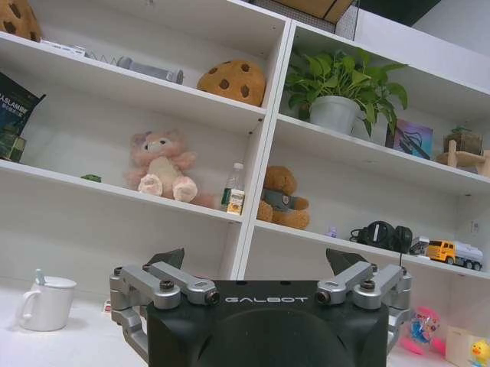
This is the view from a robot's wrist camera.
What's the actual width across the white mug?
~9.9 centimetres

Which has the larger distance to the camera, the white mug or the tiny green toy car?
The tiny green toy car

